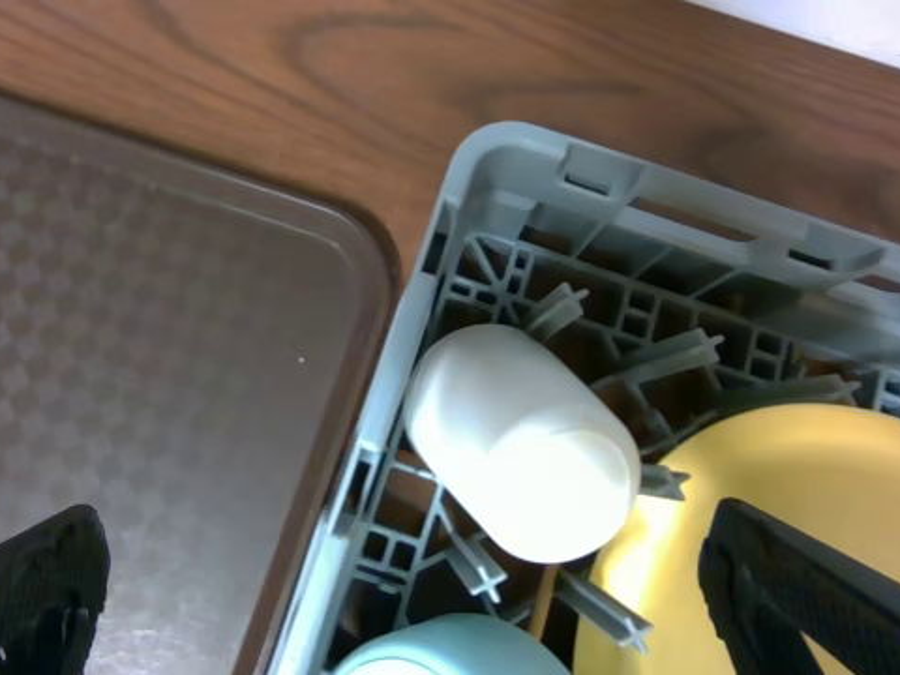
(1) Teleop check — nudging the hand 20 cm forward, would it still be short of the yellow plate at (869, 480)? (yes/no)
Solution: No
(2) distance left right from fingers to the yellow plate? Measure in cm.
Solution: 15.4 cm to the right
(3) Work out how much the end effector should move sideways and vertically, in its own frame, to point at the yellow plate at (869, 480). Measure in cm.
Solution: 15.4 cm to the right, then 5.3 cm down
